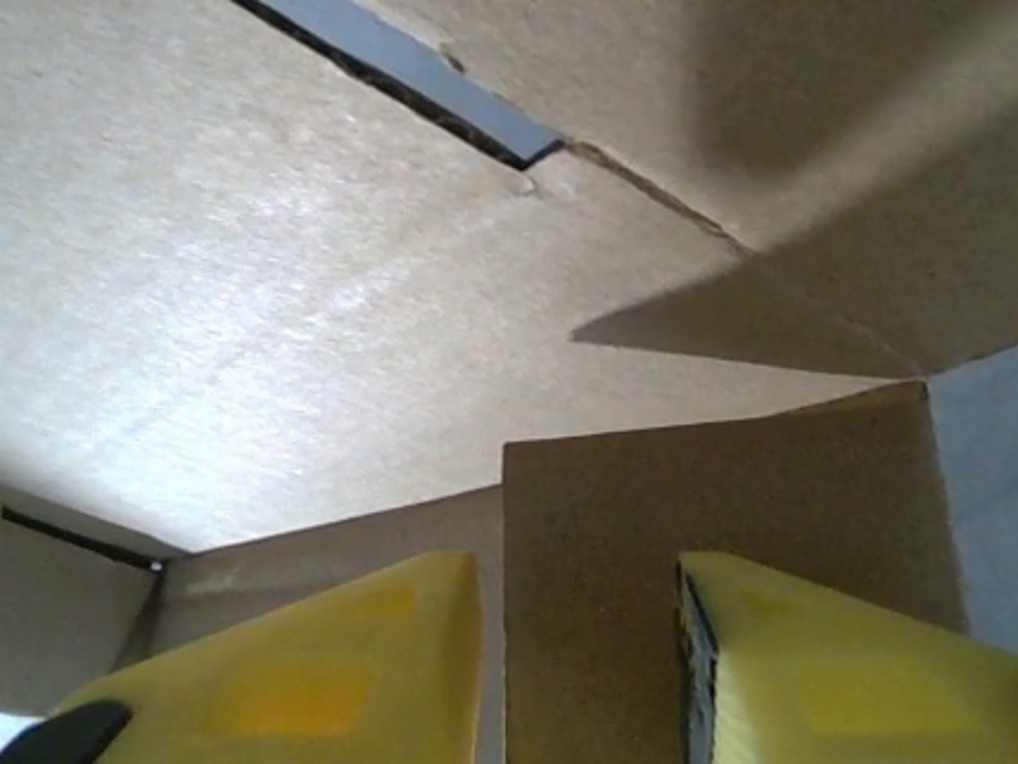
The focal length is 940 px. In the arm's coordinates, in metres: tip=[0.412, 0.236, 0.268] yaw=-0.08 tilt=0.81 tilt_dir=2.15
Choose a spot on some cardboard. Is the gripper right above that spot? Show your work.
Cardboard: pixel (826, 494)
Going straight down, the gripper lands at: (620, 585)
Error right in the picture ≈ 0.019 m
Error up in the picture ≈ 0.010 m
Picture right, in the arm's axes = (cos(yaw), sin(yaw)) = (cos(-0.08), sin(-0.08)) = (0.997, -0.080)
Picture up, in the arm's axes = (-sin(yaw), cos(yaw)) = (0.080, 0.997)
Move = error right × picture right + error up × picture up = 0.019 × (0.997, -0.080) + 0.010 × (0.080, 0.997) = (0.020, 0.008) m
New position = tip + move = (0.412, 0.236) + (0.020, 0.008) = (0.432, 0.244) m
Length of the move = √(0.020² + 0.008²) = 0.022 m
Lined up (within 0.02 m)? 0.022 ≥ 0.02, so no
